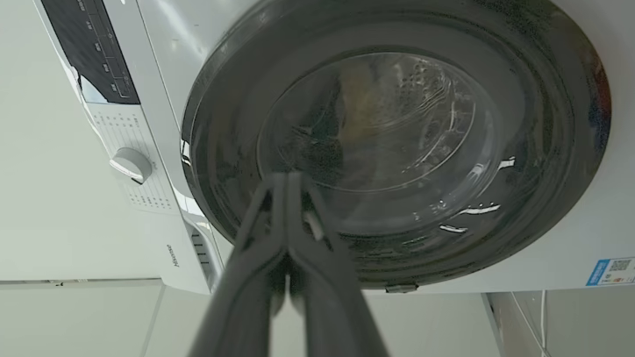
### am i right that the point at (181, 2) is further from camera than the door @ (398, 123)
no

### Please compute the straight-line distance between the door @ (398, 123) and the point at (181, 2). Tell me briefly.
As the crow flies, the door @ (398, 123) to the point at (181, 2) is 310 millimeters.

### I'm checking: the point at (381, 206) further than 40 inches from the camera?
no

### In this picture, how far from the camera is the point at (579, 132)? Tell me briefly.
The camera sees the point at (579, 132) at a depth of 486 millimeters.

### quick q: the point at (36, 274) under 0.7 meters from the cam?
no

